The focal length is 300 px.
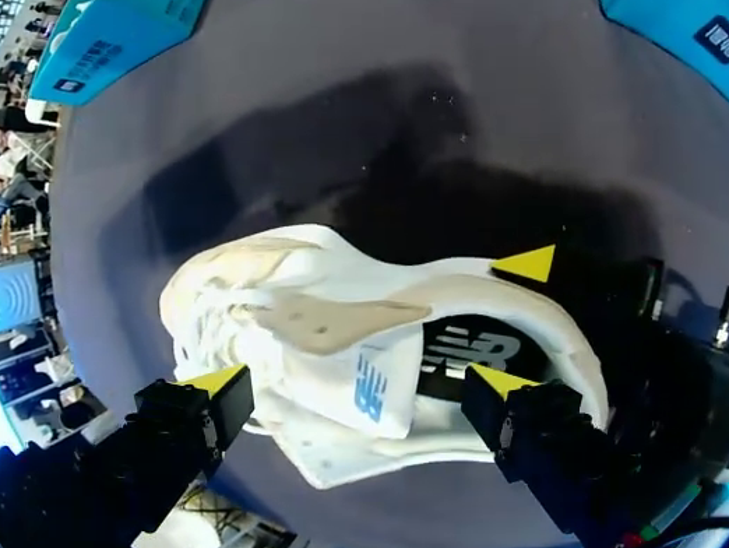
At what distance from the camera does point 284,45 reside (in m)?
0.184

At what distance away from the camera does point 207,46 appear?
0.662 feet

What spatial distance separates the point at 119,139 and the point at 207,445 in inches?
15.85

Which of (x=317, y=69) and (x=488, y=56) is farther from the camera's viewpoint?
(x=317, y=69)

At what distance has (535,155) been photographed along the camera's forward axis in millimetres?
156

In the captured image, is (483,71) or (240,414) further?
(483,71)

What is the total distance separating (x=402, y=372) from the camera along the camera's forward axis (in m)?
0.107

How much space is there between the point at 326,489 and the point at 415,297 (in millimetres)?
278

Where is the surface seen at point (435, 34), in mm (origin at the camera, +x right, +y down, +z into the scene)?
(51, -169, 154)

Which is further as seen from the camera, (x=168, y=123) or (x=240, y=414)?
(x=168, y=123)

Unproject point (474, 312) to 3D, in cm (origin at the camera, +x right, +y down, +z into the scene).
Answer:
(4.2, 1.5, 10.7)

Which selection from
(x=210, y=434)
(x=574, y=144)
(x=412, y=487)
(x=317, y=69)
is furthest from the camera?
(x=412, y=487)

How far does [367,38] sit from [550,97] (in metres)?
0.138

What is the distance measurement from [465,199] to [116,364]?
547 millimetres

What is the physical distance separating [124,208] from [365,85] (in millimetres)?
314

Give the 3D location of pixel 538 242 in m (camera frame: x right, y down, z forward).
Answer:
(0.112, -0.019, 0.166)

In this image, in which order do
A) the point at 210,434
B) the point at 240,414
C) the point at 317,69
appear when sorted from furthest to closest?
the point at 317,69, the point at 240,414, the point at 210,434

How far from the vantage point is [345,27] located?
16.9 centimetres

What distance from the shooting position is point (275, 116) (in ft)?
0.646

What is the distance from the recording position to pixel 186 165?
0.228m

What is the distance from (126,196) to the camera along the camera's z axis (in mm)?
264

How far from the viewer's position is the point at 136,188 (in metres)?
0.256

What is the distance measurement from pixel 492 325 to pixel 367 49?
0.664ft
